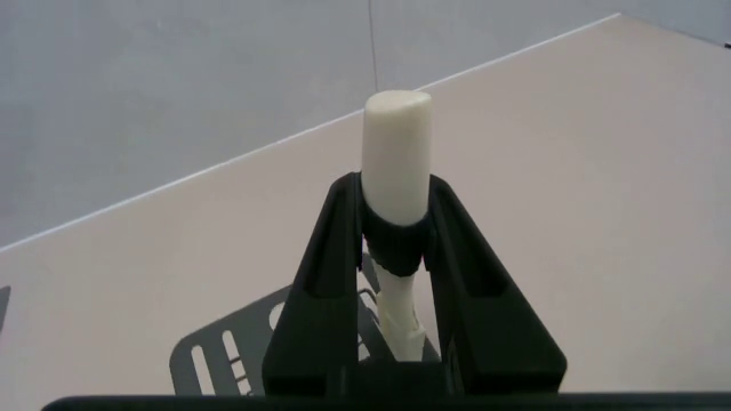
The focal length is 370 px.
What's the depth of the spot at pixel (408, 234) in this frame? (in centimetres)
10.0 centimetres
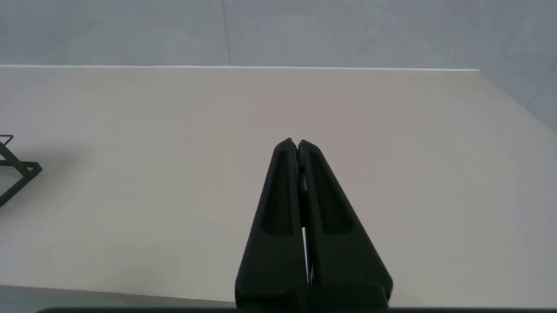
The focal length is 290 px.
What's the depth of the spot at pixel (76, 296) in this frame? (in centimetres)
29.5 centimetres
